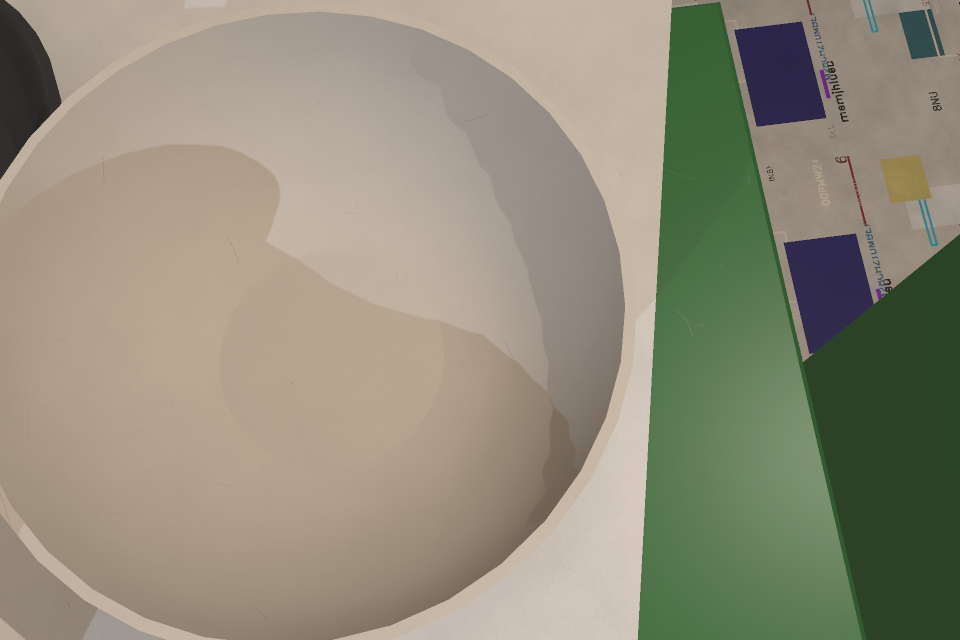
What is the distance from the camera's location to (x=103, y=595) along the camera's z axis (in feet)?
0.77

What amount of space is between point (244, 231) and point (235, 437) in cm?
6.6

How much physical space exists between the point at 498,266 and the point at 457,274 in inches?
0.61

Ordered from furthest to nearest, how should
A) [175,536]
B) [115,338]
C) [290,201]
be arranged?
[290,201] → [115,338] → [175,536]

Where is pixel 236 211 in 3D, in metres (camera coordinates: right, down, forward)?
(-0.077, -0.034, 0.315)

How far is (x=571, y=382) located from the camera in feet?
0.90

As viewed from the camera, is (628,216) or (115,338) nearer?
(115,338)

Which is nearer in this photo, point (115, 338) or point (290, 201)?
point (115, 338)

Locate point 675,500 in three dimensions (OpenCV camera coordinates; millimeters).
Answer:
(59, 54, 301)

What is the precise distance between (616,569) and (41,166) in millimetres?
198

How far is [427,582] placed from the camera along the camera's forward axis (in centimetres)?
25.5

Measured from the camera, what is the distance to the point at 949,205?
1228 millimetres

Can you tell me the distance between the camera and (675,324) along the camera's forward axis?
31.7 centimetres

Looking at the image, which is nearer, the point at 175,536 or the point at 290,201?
the point at 175,536

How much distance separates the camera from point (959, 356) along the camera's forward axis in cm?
70.0

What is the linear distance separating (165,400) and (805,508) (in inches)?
7.70

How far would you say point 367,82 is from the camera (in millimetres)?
297

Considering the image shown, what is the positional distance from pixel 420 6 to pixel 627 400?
15.6 cm

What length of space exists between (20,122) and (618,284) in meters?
0.21

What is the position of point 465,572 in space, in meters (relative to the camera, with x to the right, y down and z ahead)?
(-0.004, 0.063, 0.248)

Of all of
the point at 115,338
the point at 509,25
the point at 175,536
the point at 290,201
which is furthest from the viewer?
the point at 509,25

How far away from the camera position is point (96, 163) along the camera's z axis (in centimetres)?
28.5

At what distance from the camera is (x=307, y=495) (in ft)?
0.97
